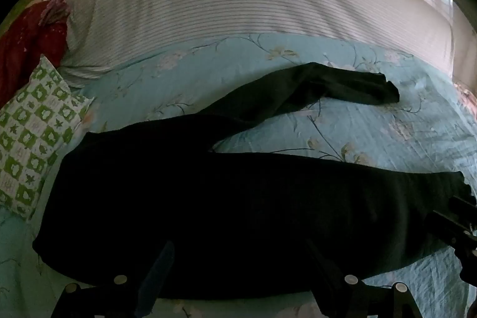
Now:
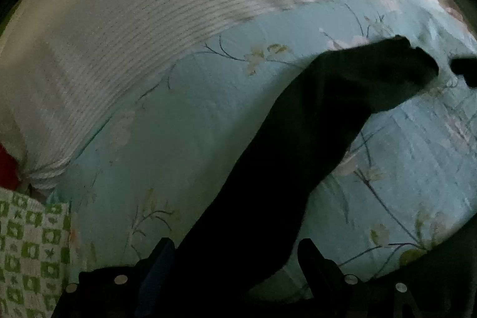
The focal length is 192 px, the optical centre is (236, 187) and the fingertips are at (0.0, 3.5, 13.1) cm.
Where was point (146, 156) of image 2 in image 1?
[184, 78]
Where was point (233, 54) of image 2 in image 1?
[263, 46]
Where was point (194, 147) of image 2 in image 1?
[219, 81]
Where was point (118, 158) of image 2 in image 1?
[160, 75]
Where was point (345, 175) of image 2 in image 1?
[301, 115]
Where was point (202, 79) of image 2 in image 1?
[239, 52]
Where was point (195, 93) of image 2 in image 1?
[232, 58]
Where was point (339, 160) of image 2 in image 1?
[300, 108]
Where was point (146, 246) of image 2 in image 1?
[160, 118]
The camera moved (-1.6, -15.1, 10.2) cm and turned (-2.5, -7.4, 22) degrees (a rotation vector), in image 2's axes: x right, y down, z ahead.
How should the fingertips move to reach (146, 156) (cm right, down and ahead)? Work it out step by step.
Same point in image 1: (184, 78)
Lens distortion: too large to triangulate
Depth ≈ 25.5 cm
Right of the camera ≈ -13.0 cm
Down from the camera ≈ -4.4 cm
Offset = (right, down, depth) - fingertips = (-13.0, -4.4, 25.5) - (0.0, 3.5, 13.1) = (-13.0, -7.9, 12.4) cm
Is that point where the fingertips would close? no
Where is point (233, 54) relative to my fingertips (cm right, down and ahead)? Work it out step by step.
Same point in image 1: (263, 46)
Lens distortion: too large to triangulate
Depth ≈ 22.4 cm
Right of the camera ≈ -0.4 cm
Down from the camera ≈ -18.8 cm
Offset = (right, down, depth) - fingertips = (-0.4, -18.8, 22.4) - (0.0, 3.5, 13.1) = (-0.4, -22.3, 9.3) cm
Is that point where the fingertips would close? no
